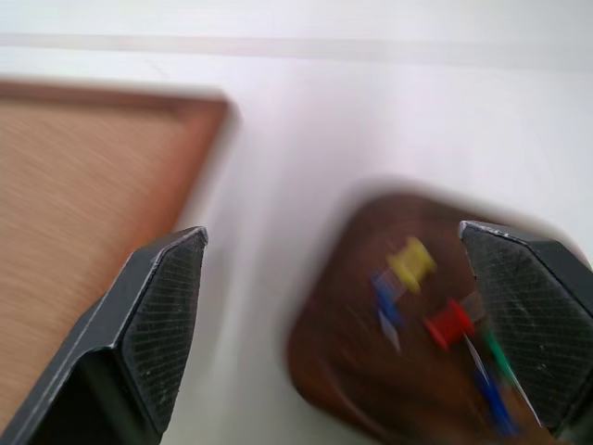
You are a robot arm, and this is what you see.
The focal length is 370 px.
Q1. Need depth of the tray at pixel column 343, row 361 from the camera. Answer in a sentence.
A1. Measured from the camera, the tray at pixel column 343, row 361 is 12.7 centimeters away.

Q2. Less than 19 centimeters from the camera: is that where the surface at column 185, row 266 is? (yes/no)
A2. yes

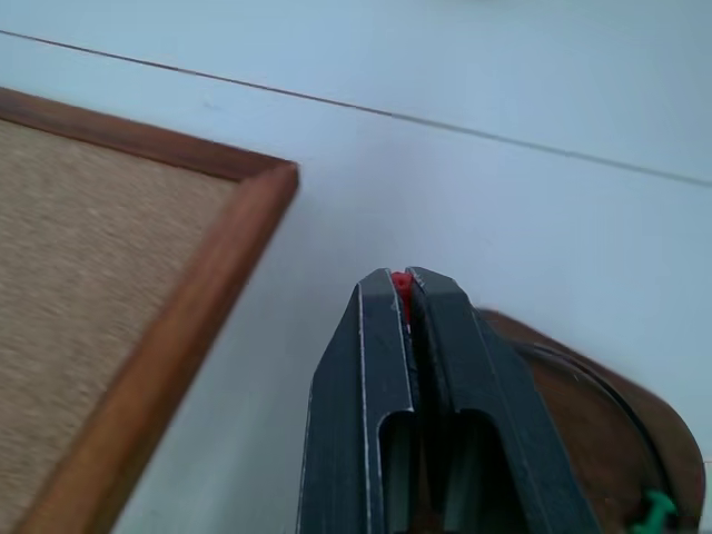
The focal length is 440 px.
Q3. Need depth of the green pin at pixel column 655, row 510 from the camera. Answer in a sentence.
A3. Measured from the camera, the green pin at pixel column 655, row 510 is 11.5 centimeters away.

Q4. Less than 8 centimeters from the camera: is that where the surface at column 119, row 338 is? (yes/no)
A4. no

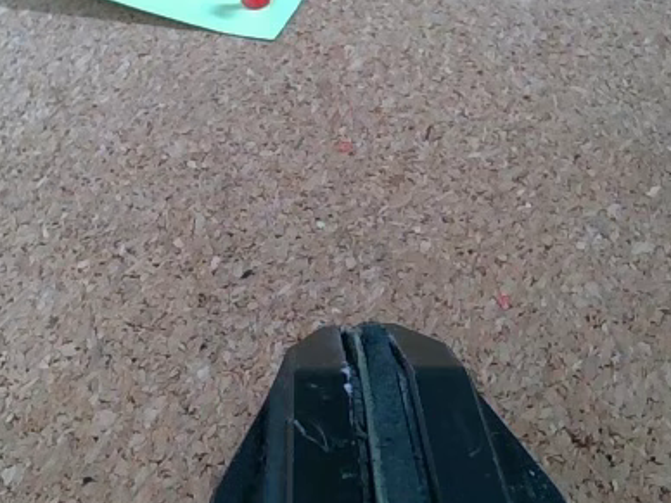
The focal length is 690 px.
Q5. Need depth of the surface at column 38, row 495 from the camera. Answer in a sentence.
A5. Measured from the camera, the surface at column 38, row 495 is 9.8 centimeters away.

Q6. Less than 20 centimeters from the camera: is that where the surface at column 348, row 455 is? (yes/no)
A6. yes

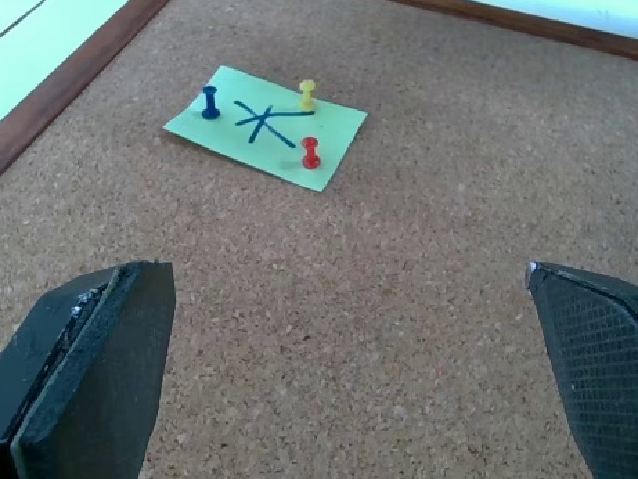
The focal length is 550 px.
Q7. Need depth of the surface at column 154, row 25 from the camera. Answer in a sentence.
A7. Measured from the camera, the surface at column 154, row 25 is 28.8 centimeters away.

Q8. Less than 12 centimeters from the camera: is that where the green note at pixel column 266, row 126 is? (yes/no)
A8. no

